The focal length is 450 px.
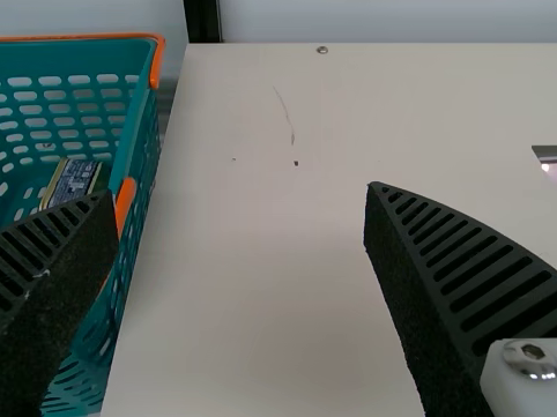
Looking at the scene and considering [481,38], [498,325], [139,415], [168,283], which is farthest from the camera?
[481,38]

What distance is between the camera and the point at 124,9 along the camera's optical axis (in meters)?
0.587

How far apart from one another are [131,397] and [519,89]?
0.500 meters

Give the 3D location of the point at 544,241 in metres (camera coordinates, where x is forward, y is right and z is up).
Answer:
(0.371, 0.219, -0.028)

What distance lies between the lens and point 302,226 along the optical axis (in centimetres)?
38.0

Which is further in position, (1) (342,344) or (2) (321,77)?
(2) (321,77)

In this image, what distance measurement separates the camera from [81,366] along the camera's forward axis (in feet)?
0.994

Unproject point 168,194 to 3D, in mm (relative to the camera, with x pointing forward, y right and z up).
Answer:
(402, -99, 12)

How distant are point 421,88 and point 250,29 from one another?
0.247 metres

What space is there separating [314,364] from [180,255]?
13.5 cm

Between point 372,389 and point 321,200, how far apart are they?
0.541 feet

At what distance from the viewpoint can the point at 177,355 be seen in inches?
12.10

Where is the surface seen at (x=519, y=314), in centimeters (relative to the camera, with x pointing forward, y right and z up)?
(8.2, 4.4, -1.9)

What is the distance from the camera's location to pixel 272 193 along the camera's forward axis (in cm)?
40.4

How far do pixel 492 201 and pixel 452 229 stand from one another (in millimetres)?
331

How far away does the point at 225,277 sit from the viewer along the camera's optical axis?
348 millimetres

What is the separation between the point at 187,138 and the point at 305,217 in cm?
15.2

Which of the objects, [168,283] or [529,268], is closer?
[529,268]

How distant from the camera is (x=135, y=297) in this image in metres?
0.336

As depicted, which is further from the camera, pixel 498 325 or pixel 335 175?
pixel 335 175

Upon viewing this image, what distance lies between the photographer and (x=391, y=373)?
300 mm

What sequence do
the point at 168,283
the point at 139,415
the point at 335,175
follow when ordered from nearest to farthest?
the point at 139,415 → the point at 168,283 → the point at 335,175

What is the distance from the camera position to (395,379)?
0.975 ft
